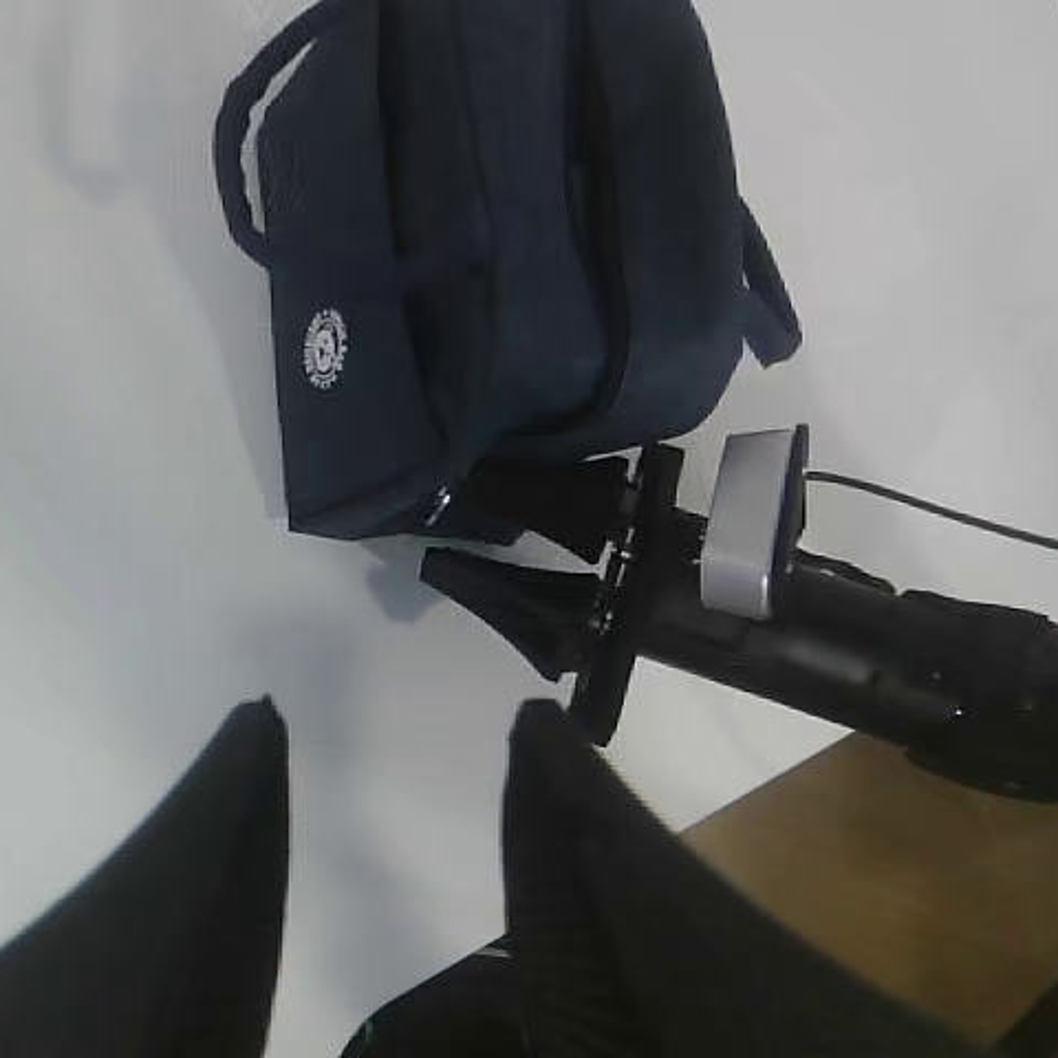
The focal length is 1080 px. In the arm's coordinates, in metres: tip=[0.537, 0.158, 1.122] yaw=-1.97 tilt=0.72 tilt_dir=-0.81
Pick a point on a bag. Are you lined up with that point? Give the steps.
Bag: pixel (514, 252)
Spot straight below the gripper: (91, 792)
Offset right in the picture ~ 0.083 m
Offset up in the picture ~ 0.148 m
Picture right, in the arm's axes = (cos(yaw), sin(yaw)) = (cos(-1.97), sin(-1.97)) = (-0.389, -0.921)
Picture up, in the arm's axes = (-sin(yaw), cos(yaw)) = (0.921, -0.389)
Move = offset right * picture right + offset up * picture up = 0.083 * (-0.389, -0.921) + 0.148 * (0.921, -0.389) = (0.104, -0.134) m
New position = tip + move = (0.537, 0.158) + (0.104, -0.134) = (0.641, 0.024) m
Length of the move = sqrt(0.104**2 + (-0.134)**2) = 0.170 m
Lined up (within 0.02 m)? 0.170 >= 0.02, so no
